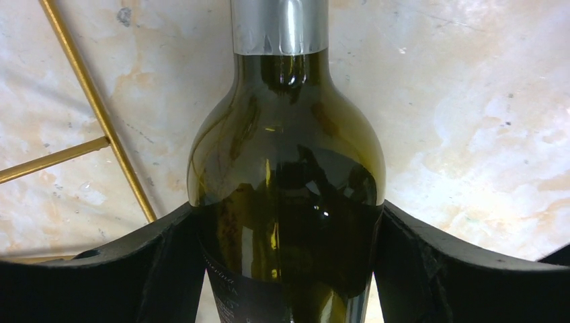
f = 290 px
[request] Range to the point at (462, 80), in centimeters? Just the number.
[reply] 12.9
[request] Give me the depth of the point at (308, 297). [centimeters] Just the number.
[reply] 9.1
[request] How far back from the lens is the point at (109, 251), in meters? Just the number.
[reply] 0.077
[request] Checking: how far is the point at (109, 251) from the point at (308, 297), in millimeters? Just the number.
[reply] 59
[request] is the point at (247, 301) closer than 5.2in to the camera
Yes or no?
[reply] yes
